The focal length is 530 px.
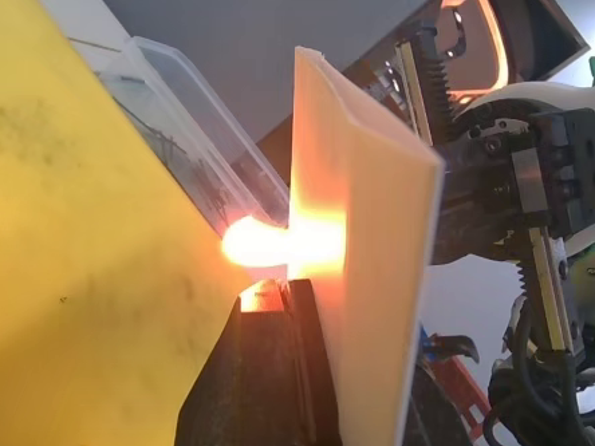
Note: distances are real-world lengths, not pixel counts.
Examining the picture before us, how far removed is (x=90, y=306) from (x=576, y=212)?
20.7 cm

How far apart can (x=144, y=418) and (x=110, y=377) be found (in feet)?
0.081

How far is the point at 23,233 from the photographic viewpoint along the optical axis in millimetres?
244

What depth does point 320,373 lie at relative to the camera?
66mm

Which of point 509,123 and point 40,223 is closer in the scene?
point 509,123

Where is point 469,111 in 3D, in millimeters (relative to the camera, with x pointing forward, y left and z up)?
(192, -59, 38)

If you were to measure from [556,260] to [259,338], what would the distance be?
130 millimetres

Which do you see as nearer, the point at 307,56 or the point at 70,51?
the point at 307,56

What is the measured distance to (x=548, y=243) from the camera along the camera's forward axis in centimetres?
16.8

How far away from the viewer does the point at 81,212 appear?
0.963ft

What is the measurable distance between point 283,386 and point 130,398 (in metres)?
0.196

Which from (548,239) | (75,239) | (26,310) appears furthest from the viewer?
(75,239)

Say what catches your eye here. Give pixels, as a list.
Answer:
- clear plastic tub (174,105)

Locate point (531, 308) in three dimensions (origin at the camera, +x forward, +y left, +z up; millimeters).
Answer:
(175, -75, -28)

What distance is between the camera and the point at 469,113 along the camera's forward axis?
19.1 cm

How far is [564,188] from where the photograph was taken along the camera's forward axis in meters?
0.164

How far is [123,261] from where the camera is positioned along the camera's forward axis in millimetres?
299

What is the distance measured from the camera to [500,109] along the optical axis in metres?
0.183
